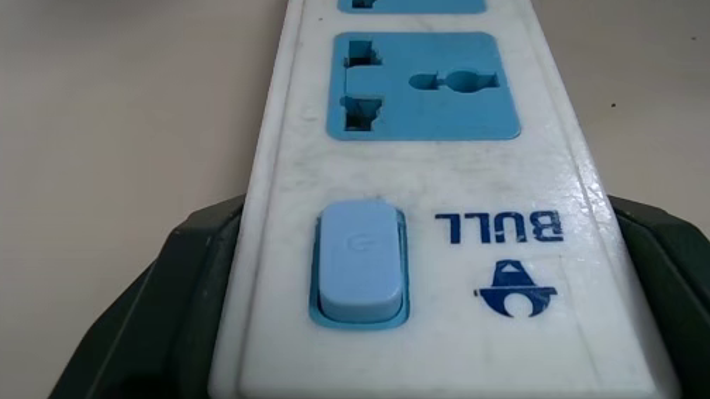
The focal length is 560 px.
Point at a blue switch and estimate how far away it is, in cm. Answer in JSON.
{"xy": [359, 262], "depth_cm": 7.0}
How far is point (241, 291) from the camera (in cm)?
7.2
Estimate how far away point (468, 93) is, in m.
0.101
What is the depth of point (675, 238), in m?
0.073
